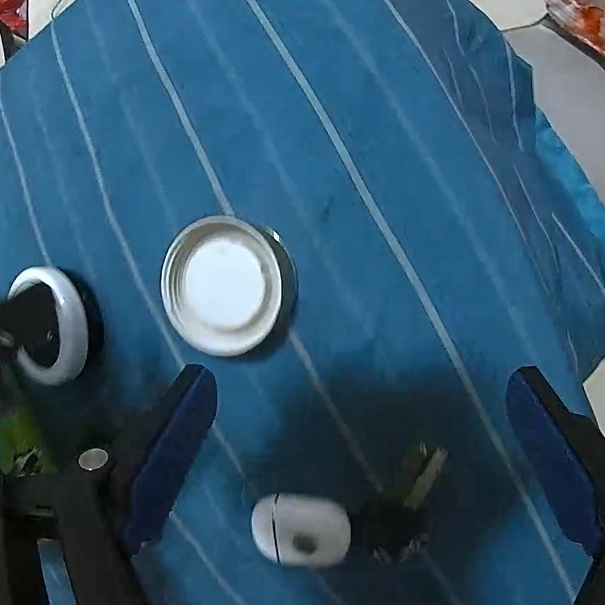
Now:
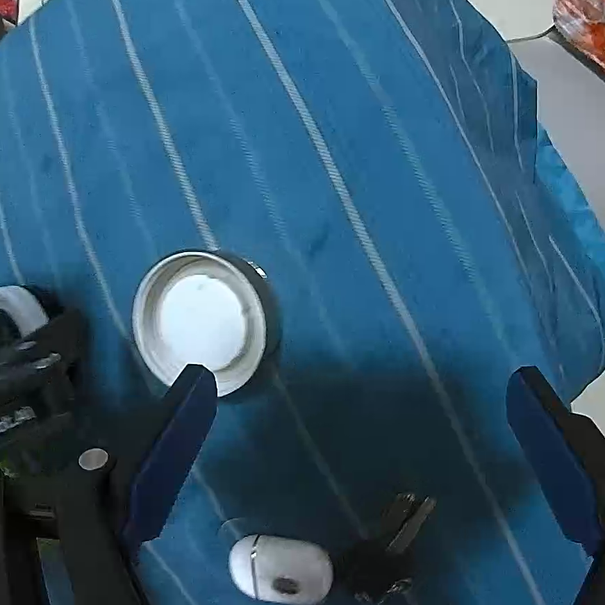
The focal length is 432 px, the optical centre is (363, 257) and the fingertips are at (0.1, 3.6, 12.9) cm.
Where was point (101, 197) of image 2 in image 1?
[127, 180]
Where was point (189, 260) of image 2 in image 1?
[211, 228]
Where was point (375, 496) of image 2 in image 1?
[389, 452]
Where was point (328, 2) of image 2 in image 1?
out of view
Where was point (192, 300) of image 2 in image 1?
[214, 264]
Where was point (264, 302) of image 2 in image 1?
[280, 262]
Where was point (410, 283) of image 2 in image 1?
[416, 249]
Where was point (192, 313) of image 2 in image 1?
[214, 276]
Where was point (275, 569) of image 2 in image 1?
[294, 527]
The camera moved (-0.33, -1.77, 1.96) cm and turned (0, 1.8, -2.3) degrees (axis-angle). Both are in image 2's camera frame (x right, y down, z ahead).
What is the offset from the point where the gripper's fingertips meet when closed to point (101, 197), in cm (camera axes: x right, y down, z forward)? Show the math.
Match in image 1: (127, 180)
Lens distortion: too large to triangulate
Depth by eye ≈ 19.3 cm
Right of the camera ≈ -13.6 cm
Down from the camera ≈ -3.1 cm
From the fingertips = (right, down, depth) − fingertips = (-13.6, -3.1, 19.3) − (0.1, 3.6, 12.9) = (-13.7, -6.7, 6.4) cm
Between the fingers? no
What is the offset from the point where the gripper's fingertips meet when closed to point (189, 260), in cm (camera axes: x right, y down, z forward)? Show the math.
Match in image 1: (211, 228)
Lens distortion: small
Corrected for the turn = (211, 228) rotated by (0, -1.8, 2.3) degrees = (197, 221)
Disparity in y = 221 − 260 = -39 px
Pixels from centre = 221 − 257 = -36 px
Depth = (focal length × move down − pixels from centre × move ahead) ÷ disparity = (432 × (-1.77) − (-36) × 1.96) ÷ (-39) = (-764.64 − (-70.56)) ÷ (-39) = -694.08 ÷ (-39) = 17.8 cm
Right of the camera ≈ -7.6 cm
Down from the camera ≈ 0.2 cm
From the fingertips = (right, down, depth) − fingertips = (-7.6, 0.2, 17.8) − (0.1, 3.6, 12.9) = (-7.7, -3.4, 4.9) cm
Between the fingers? no
